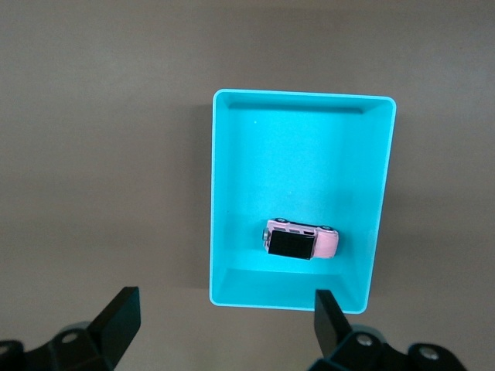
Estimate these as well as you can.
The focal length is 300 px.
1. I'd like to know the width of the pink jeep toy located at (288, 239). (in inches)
2.2 in
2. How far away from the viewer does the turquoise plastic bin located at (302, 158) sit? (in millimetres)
504 mm
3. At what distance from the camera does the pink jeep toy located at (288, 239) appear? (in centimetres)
48.2 cm
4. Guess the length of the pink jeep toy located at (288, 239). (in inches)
4.9 in
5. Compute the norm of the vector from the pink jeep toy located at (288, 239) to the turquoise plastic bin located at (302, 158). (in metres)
0.137 m
